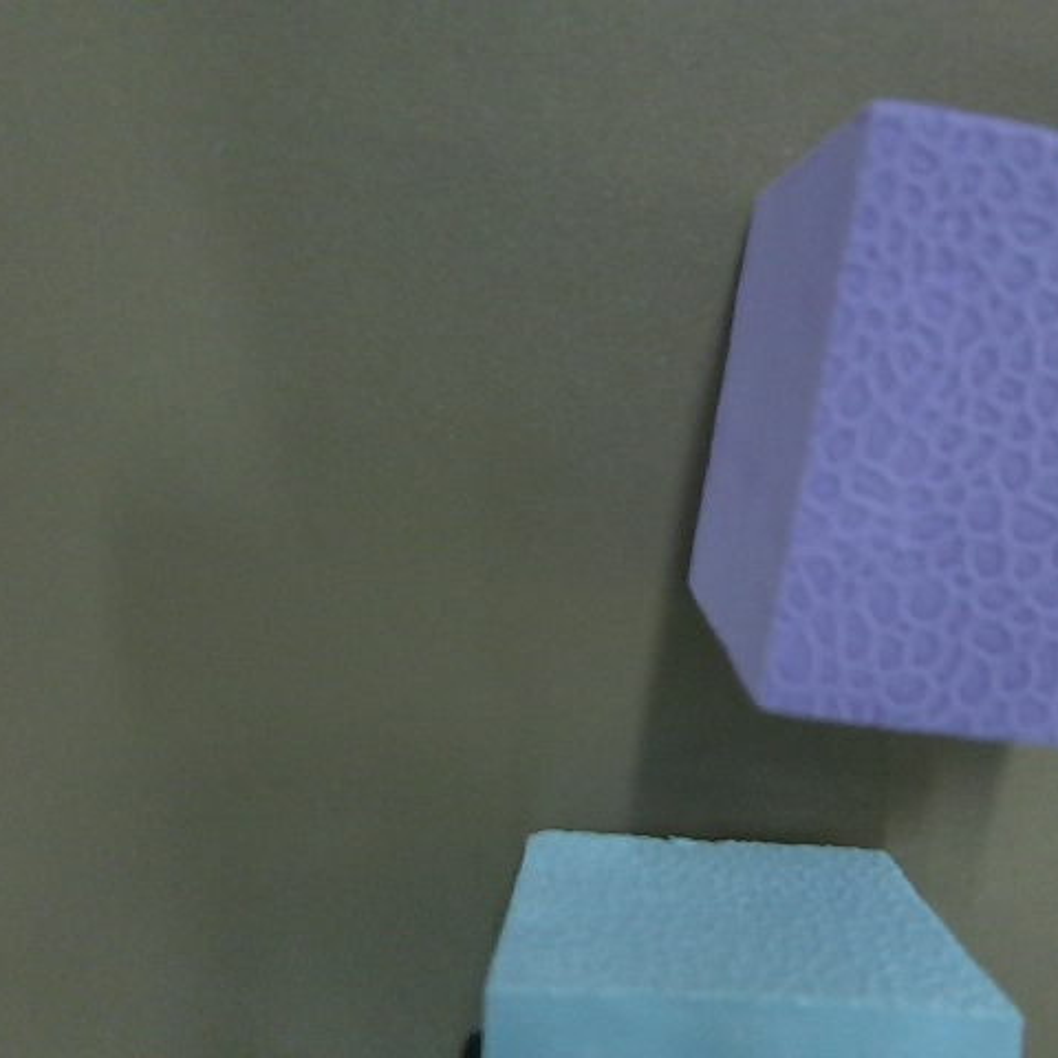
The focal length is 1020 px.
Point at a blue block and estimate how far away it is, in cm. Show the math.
Pixel: (642, 946)
Endpoints: (499, 944), (957, 944)
Span in pixels = 957 - 499 = 458 px
Real span ≈ 6.0 cm
Distance from the camera = focal length * real span / span in pixels = 1020 * 6.0 / 458 = 13.4 cm
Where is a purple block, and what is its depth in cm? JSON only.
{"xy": [1019, 483], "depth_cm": 10.1}
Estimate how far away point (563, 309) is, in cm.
15.4
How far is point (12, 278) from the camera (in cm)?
14.8
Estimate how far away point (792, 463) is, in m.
0.105
